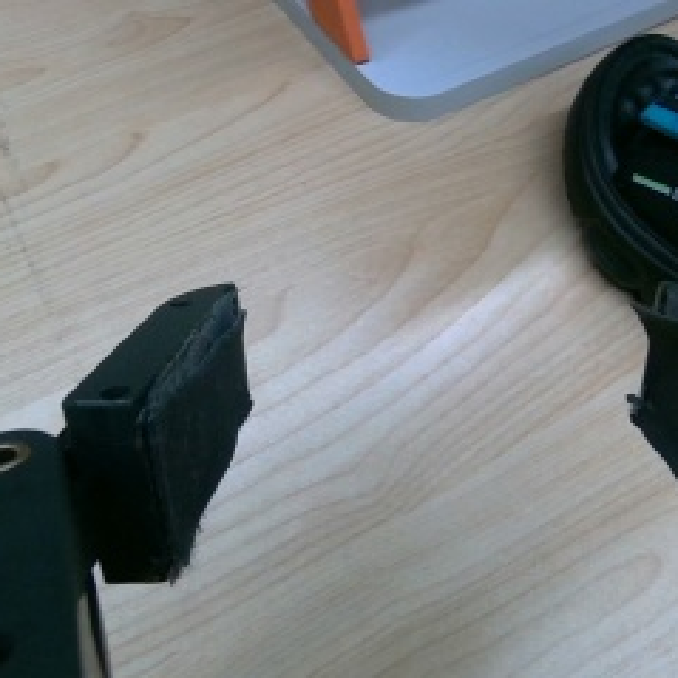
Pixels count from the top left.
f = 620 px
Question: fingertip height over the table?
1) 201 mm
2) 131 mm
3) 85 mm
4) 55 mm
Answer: 3

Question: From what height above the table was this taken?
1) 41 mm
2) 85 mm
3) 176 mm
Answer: 3

